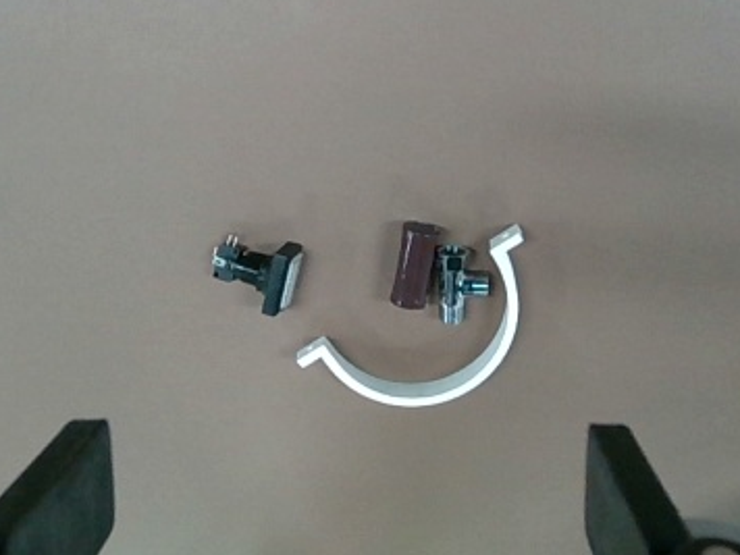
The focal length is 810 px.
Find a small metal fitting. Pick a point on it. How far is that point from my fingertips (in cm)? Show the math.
Where the fingertips would meet: pixel (348, 469), depth ≈ 16.4 cm
Small metal fitting: pixel (271, 271), depth ≈ 59.8 cm
Forward = object depth - fingertip depth = 59.8 - 16.4 = 43.4 cm
Right of the fingertips ≈ -8.5 cm
Down from the fingertips ≈ 1.7 cm
Straight-line distance = sqrt(forward^2 + right^2 + down^2) = sqrt(43.4^2 + (-8.5)^2 + 1.7^2) = 44.3 cm
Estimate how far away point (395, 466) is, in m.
0.66
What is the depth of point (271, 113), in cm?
60.0
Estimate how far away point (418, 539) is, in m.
0.67
